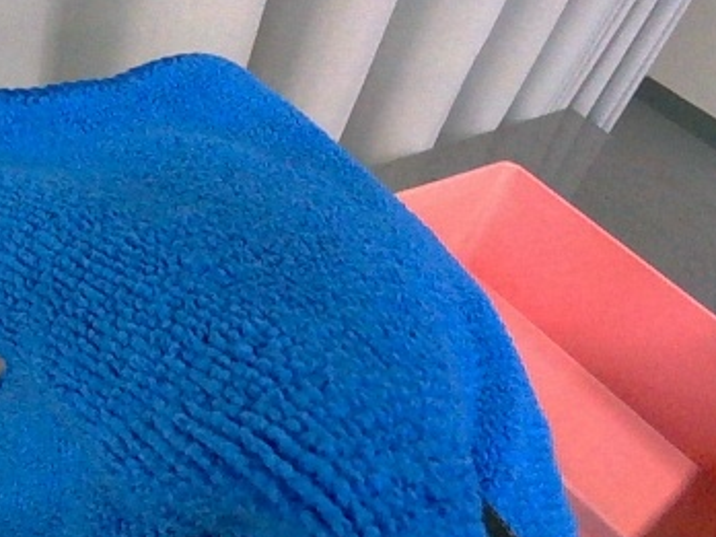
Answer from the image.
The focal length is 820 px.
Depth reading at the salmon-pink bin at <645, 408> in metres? About 0.637 metres.
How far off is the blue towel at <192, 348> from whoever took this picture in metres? About 0.085 metres.
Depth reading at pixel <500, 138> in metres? About 0.982 metres.
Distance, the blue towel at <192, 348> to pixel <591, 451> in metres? About 0.554 metres.
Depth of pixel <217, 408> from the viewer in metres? About 0.079 metres.
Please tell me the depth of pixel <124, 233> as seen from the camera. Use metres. About 0.104 metres.
